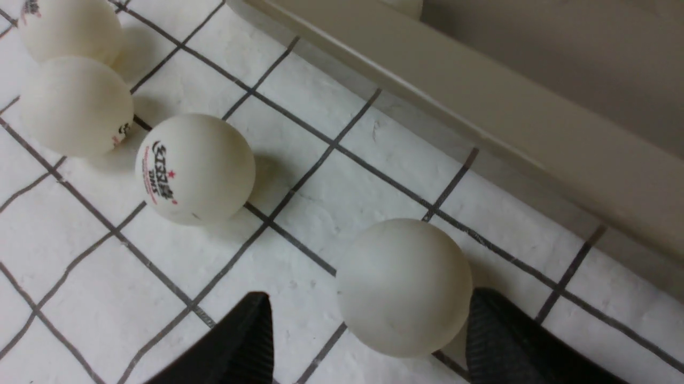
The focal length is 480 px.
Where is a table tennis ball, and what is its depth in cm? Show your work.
Position in the image: (404, 280)
Endpoints: (404, 219), (404, 357)
Size in the image = 357 - 219 = 138 px
Actual size: about 3.8 cm
Distance = focal length * actual size / size in the image = 480 * 3.8 / 138 = 13.2 cm
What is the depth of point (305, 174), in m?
0.19
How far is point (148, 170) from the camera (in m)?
0.16
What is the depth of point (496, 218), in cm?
16.7
